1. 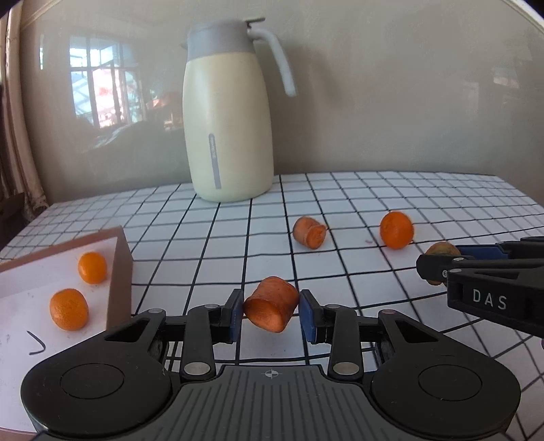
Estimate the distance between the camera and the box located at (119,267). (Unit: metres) approximately 0.20 metres
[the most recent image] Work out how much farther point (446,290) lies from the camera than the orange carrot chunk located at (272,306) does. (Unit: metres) approximately 0.06 metres
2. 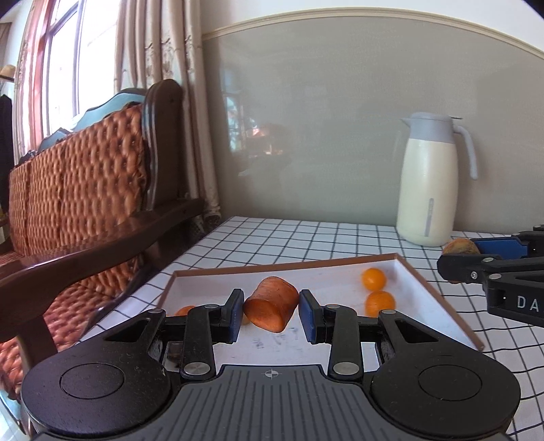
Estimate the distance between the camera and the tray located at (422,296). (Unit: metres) approximately 0.28 metres
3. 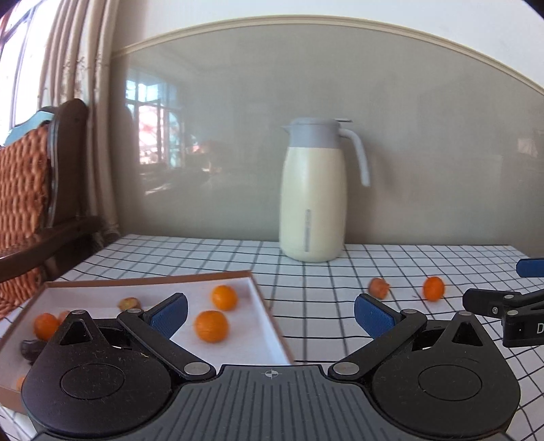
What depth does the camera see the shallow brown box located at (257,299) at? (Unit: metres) approximately 0.30 metres
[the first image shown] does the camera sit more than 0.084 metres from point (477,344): yes
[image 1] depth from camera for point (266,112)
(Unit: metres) approximately 0.34 metres
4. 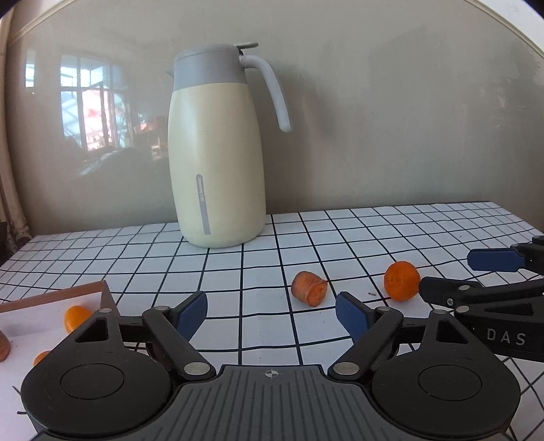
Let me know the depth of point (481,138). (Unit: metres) approximately 0.44 metres
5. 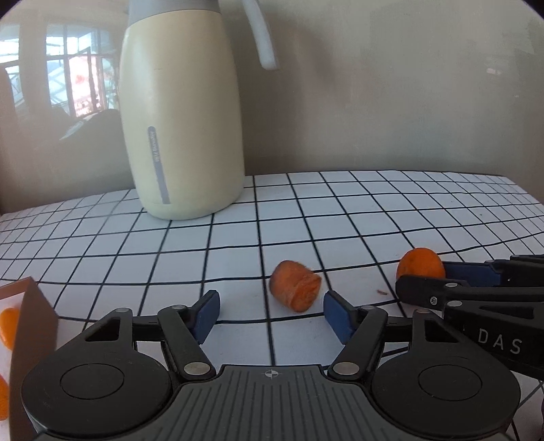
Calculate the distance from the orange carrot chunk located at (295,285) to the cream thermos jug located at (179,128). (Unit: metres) approximately 0.17 metres
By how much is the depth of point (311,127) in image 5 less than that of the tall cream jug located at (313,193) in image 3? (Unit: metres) 0.09 metres
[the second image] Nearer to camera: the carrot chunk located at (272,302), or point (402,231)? the carrot chunk located at (272,302)
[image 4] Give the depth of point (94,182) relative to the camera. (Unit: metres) approximately 0.43 metres
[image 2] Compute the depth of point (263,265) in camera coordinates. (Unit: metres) approximately 0.35 metres
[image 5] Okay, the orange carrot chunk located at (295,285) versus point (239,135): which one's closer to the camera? the orange carrot chunk located at (295,285)
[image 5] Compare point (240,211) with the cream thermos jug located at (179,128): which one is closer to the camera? the cream thermos jug located at (179,128)
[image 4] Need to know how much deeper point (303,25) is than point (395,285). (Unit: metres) approximately 0.11 metres
